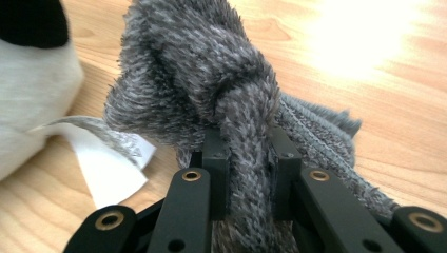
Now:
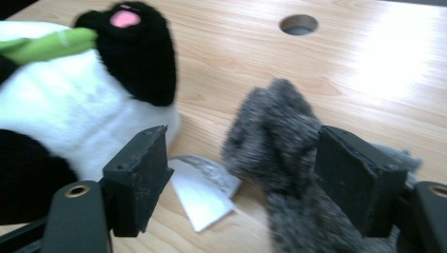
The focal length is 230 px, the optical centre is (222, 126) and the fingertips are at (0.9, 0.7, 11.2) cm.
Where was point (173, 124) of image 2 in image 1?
[64, 75]
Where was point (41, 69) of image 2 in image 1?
out of view
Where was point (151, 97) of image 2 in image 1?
[4, 30]
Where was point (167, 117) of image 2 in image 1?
[44, 63]
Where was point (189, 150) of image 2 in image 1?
[100, 111]
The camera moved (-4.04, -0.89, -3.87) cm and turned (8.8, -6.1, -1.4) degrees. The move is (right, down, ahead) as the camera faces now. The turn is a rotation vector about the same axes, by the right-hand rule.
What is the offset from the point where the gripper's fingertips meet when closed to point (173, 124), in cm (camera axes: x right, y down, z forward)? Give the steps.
Same point in image 1: (64, 75)
Lens distortion: small
Without the rotation = (64, 75) rotated by (-8.8, 6.1, 1.4) degrees = (101, 110)
Parallax in x = 101 − 173 = -72 px
Pixels from centre = 101 − 222 = -121 px
Depth = (focal length × move right − pixels from centre × move ahead) / parallax = (230 × (-4.04) − (-121) × (-3.87)) / (-72) = (-929.2 − 468.27) / (-72) = -1397.47 / (-72) = 19.4 cm
Right of the camera = (x − centre x) × depth / focal length = (173 − 222) × 19.4 / 230 = -4.1 cm
Down from the camera = (y − centre y) × depth / focal length = (124 − 126) × 19.4 / 230 = -0.2 cm
Offset = (right, down, depth) − fingertips = (-4.1, -0.2, 19.4) − (0.9, 0.7, 11.2) = (-5.0, -0.9, 8.2) cm
Would the fingertips close on that exact spot? no
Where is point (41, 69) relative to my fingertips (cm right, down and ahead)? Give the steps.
Same point in image 1: out of view, so can't triangulate
Depth ≈ 14.9 cm
Right of the camera ≈ -11.9 cm
Down from the camera ≈ -3.8 cm
Offset = (right, down, depth) − fingertips = (-11.9, -3.8, 14.9) − (0.9, 0.7, 11.2) = (-12.8, -4.5, 3.7) cm
Would the fingertips close on that exact spot? no
